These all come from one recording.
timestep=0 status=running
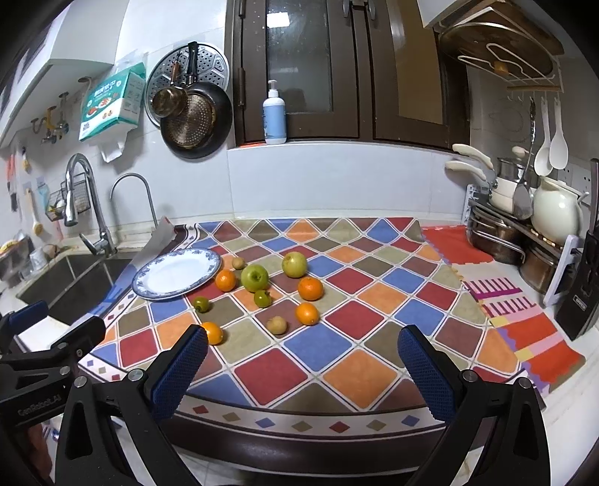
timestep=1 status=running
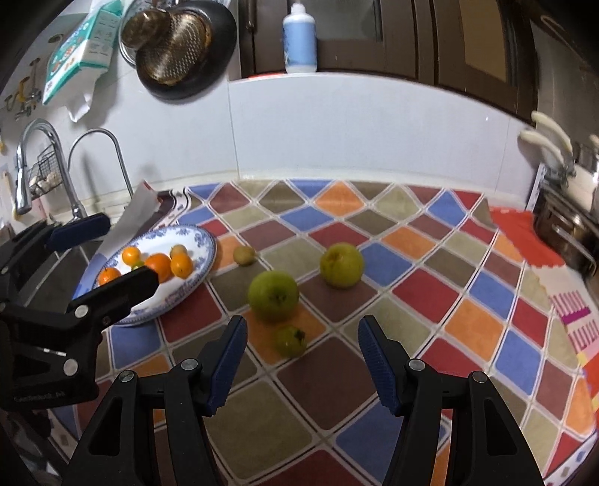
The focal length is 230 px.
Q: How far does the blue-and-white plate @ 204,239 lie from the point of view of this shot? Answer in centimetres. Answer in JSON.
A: {"value_cm": 32.7}
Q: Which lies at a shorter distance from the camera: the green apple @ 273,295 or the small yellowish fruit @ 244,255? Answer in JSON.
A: {"value": "green apple"}
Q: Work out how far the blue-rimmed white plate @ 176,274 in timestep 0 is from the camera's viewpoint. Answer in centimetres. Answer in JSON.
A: {"value_cm": 46.2}
